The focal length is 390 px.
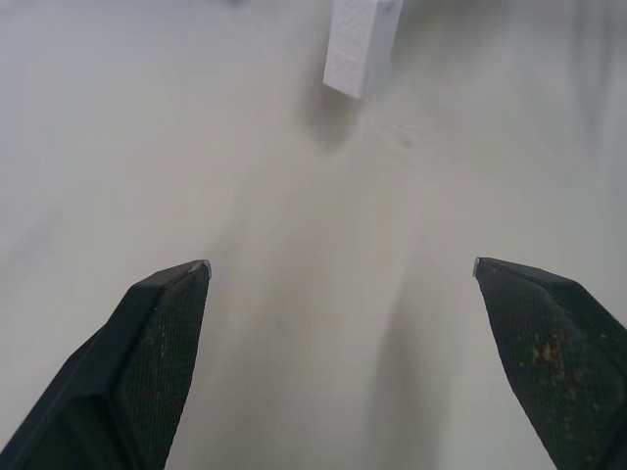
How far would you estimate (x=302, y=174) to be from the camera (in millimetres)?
179

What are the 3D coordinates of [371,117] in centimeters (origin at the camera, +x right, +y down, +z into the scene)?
(3.0, -6.3, 20.1)

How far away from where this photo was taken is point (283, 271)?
0.152 m

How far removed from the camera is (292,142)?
0.187 metres

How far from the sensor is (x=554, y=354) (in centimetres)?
7.0

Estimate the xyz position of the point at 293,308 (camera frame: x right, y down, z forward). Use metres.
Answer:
(-0.007, 0.027, 0.144)

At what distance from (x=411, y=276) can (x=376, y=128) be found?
83 millimetres

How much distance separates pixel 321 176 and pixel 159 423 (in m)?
0.130

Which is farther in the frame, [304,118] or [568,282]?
[304,118]

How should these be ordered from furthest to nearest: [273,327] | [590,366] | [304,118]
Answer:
[304,118]
[273,327]
[590,366]

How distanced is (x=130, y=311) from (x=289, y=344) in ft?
0.249

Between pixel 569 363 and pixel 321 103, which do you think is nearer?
pixel 569 363

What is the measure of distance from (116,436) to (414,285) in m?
0.119

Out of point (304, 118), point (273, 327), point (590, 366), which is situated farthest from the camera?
point (304, 118)

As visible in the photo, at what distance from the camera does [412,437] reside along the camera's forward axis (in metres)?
0.127

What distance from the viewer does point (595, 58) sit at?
0.814 ft

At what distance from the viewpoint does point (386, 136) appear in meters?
0.195

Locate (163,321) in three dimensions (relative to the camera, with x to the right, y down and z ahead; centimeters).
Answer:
(-2.8, 1.6, 7.1)

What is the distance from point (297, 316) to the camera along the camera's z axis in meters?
0.143

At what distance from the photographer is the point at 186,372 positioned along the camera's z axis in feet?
0.271

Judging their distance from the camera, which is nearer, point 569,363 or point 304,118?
point 569,363

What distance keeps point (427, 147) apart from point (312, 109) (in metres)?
0.062
